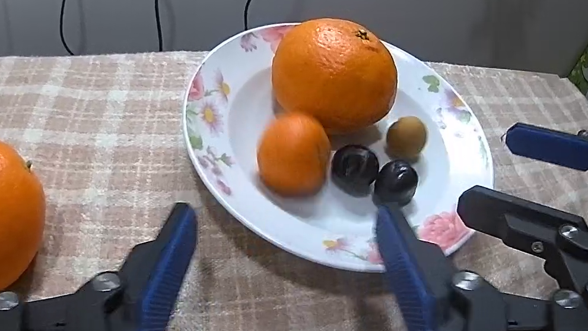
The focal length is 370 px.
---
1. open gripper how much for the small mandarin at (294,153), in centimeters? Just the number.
3.5
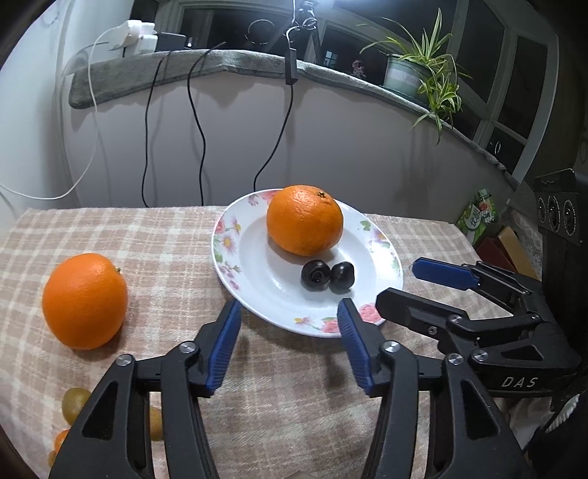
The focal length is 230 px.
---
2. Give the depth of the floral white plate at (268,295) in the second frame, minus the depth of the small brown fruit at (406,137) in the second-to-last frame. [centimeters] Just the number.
-3.0
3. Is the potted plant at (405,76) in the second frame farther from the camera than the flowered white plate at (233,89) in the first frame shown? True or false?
true
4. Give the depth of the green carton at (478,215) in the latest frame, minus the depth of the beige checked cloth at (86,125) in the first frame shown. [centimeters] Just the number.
39.4
